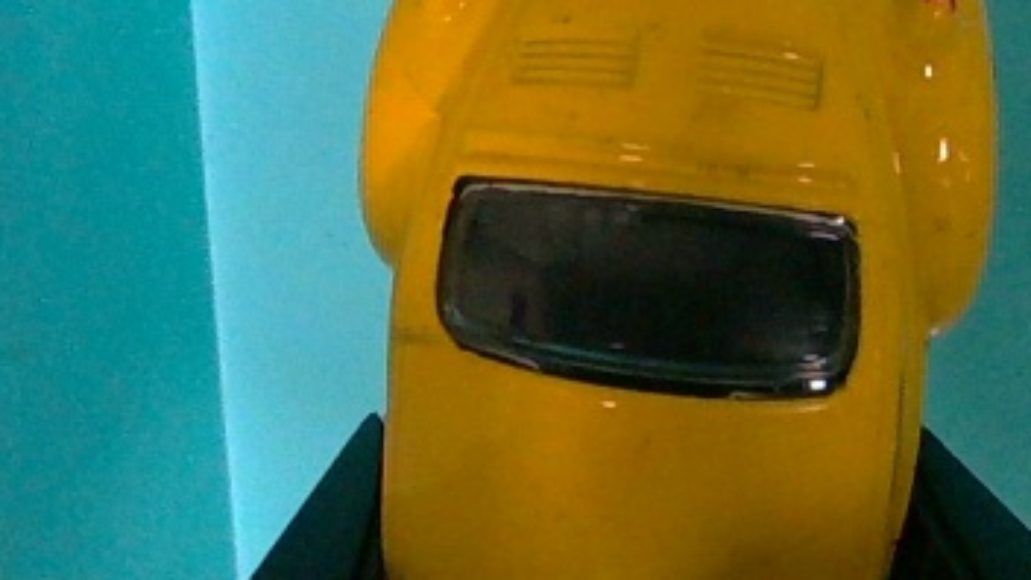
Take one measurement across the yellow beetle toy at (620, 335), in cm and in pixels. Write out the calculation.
True size ≈ 3.6 cm
Edge pixels: (390, 313), (927, 365)
Size in pixels = √((927 - 390)² + (365 - 313)²) = 540 px
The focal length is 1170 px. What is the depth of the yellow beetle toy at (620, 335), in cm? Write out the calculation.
Depth = focal length × true size / size in pixels = 1170 × 3.6 / 540 = 7.8 cm
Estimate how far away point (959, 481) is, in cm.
8.3
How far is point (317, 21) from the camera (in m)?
0.24
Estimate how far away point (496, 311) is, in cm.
7.6
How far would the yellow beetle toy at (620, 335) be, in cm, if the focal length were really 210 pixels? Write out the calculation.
Depth = focal length × true size / size in pixels = 210 × 3.6 / 540 = 1.4 cm
